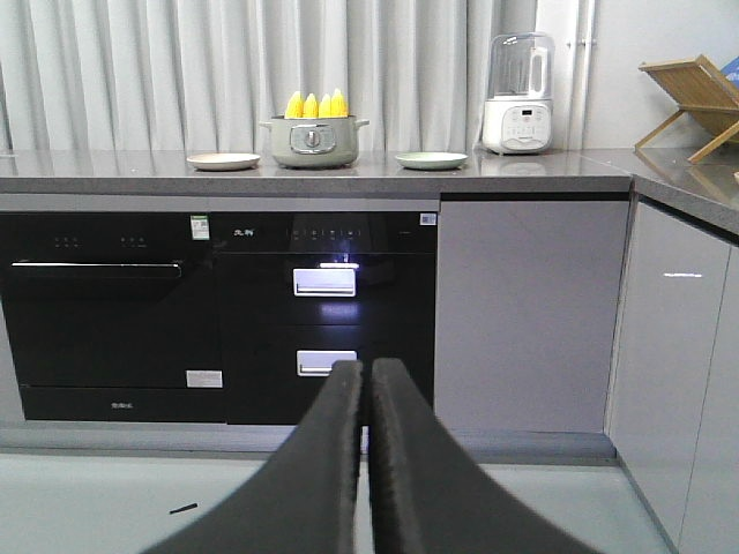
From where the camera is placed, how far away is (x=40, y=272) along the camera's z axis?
5.015 ft

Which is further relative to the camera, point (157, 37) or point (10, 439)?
point (157, 37)

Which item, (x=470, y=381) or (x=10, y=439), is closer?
(x=470, y=381)

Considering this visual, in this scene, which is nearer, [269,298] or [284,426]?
[269,298]

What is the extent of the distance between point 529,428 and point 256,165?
1070 mm

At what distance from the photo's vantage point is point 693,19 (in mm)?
1861

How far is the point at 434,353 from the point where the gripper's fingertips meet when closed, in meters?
1.475

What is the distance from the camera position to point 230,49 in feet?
6.421

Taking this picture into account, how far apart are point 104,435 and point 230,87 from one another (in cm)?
118.7

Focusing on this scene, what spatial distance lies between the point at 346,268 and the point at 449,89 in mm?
820

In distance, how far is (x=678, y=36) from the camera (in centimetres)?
187.8

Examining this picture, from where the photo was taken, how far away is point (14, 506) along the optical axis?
1.486 metres

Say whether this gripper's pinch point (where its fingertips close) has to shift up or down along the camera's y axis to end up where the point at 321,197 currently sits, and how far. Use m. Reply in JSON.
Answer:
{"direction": "up", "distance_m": 0.187}

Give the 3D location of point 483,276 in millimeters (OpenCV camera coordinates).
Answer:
(291, 43, 1492)

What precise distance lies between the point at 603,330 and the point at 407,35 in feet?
3.688

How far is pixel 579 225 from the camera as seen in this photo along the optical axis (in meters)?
1.437

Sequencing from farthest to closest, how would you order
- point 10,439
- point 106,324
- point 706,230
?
point 10,439, point 106,324, point 706,230

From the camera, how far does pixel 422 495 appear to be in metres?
0.071

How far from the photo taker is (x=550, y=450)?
1.645 meters

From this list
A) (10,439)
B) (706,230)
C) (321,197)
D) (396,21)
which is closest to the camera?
(706,230)

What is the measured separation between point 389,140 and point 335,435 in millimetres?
2007

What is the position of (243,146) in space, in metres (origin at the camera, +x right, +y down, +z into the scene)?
(-0.459, -0.410, 2.061)

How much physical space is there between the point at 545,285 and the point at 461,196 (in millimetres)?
324

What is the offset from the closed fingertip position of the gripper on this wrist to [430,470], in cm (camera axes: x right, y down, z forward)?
(0.8, -0.2, -4.3)

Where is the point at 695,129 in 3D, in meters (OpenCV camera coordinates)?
(1.084, -0.436, 1.938)

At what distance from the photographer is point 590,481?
1.555 meters

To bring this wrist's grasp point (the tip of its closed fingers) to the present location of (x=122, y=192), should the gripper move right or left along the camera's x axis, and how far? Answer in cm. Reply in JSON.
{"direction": "left", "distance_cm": 63.2}
